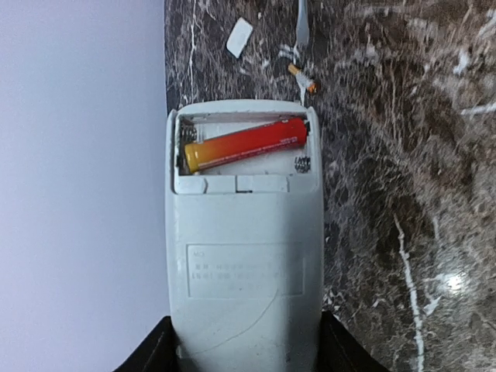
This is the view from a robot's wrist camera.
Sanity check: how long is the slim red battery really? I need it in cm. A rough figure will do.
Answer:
approx. 4 centimetres
